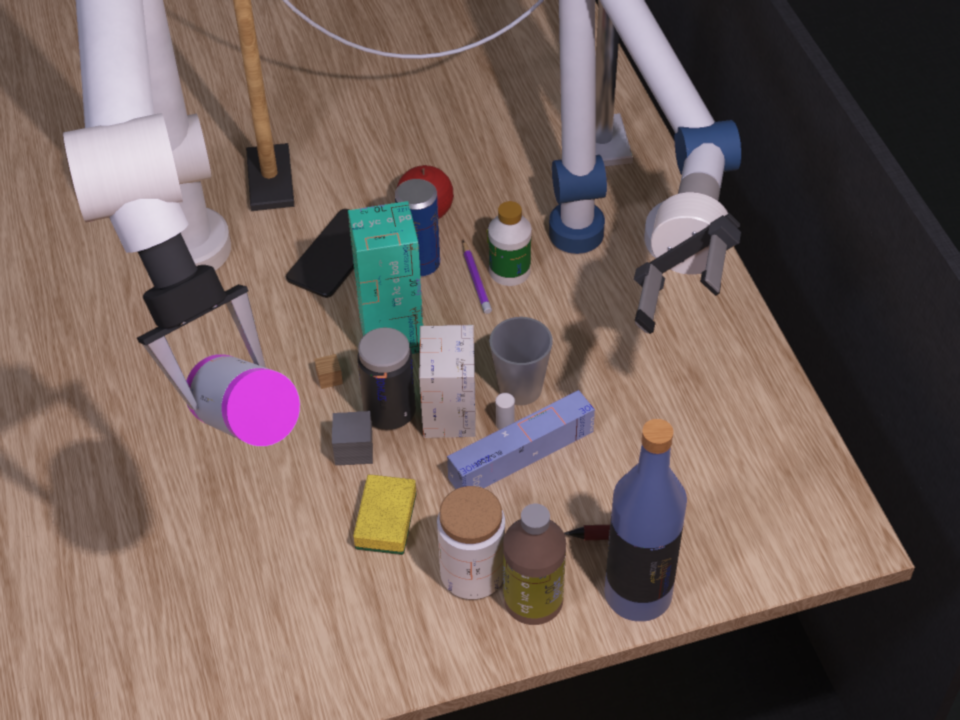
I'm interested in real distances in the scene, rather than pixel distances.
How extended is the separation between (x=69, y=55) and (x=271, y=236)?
50.1 centimetres

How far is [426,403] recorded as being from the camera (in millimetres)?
1877

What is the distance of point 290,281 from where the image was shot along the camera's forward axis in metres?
2.086

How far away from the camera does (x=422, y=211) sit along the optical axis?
1.998 m

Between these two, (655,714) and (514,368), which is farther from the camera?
(655,714)

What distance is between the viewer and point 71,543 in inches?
72.52

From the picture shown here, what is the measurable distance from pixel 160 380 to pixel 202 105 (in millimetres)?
507

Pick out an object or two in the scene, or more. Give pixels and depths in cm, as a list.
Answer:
- cup [521,349]: 196.1 cm

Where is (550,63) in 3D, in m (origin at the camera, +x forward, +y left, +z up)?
(2.360, -0.104, 0.437)

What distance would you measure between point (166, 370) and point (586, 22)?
2.355 ft

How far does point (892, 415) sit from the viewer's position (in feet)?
6.722

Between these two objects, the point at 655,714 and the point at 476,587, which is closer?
the point at 476,587

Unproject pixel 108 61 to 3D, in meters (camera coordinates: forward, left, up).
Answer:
(1.468, 0.340, 0.274)

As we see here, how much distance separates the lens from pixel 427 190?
2007mm

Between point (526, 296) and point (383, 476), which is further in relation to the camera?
point (526, 296)

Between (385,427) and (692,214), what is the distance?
0.496 metres

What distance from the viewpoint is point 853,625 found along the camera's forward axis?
7.738ft

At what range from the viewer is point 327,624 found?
1770 millimetres
